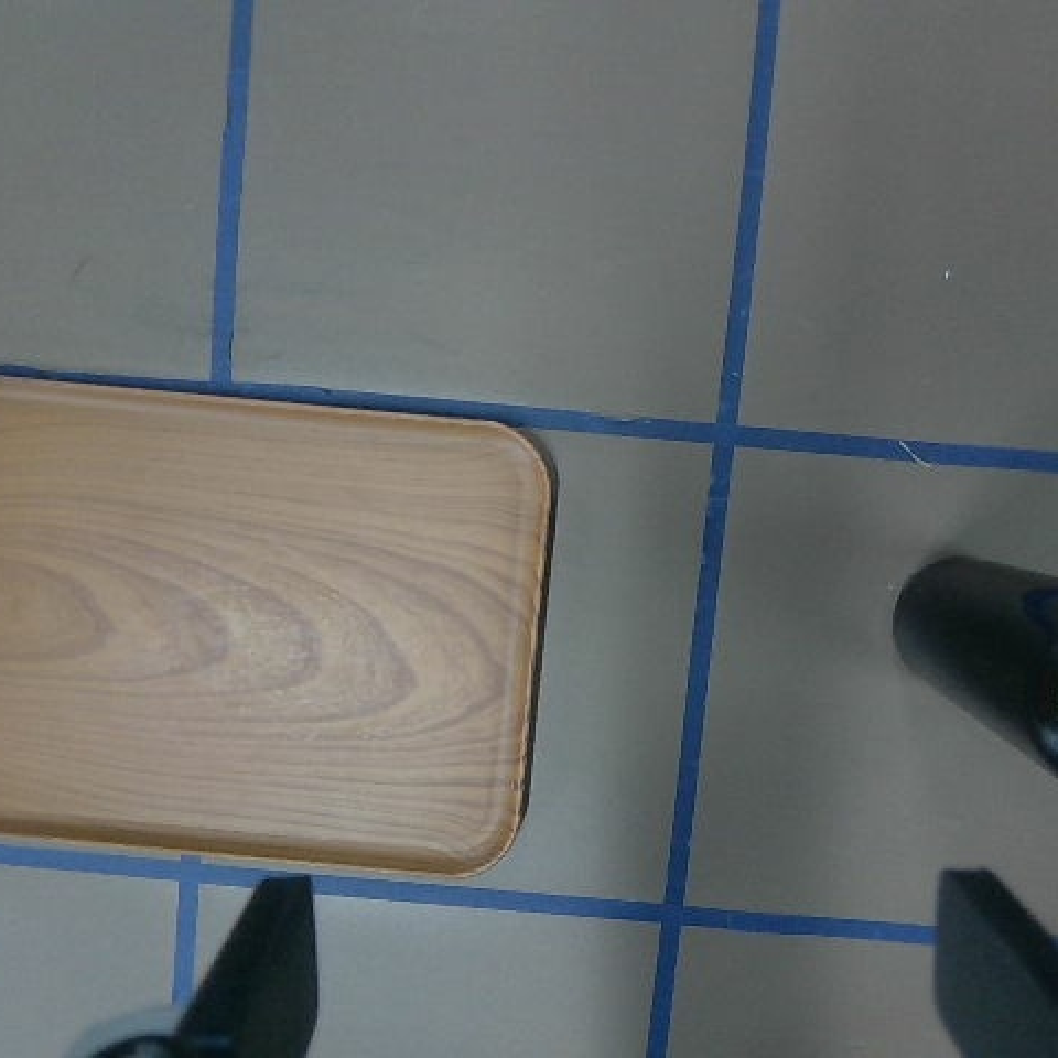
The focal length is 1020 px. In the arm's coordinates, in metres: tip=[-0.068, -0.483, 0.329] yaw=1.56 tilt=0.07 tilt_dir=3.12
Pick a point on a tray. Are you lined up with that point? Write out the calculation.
Tray: pixel (221, 627)
Going straight down, the gripper lands at: (570, 617)
Error right in the image ≈ -0.170 m
Error up in the image ≈ -0.001 m
Image right, in the arm's axes = (cos(yaw), sin(yaw)) = (cos(1.56), sin(1.56)) = (0.011, 1.000)
Image up, in the arm's axes = (-sin(yaw), cos(yaw)) = (-1.000, 0.011)
Move = error right × image right + error up × image up = -0.170 × (0.011, 1.000) + (-0.001) × (-1.000, 0.011) = (-0.001, -0.170) m
Goal = tip + move = (-0.068, -0.483) + (-0.001, -0.170) = (-0.069, -0.653) m
Distance to move = √((-0.001)² + (-0.170)²) = 0.170 m
Lined up (within 0.02 m)? 0.170 ≥ 0.02, so no
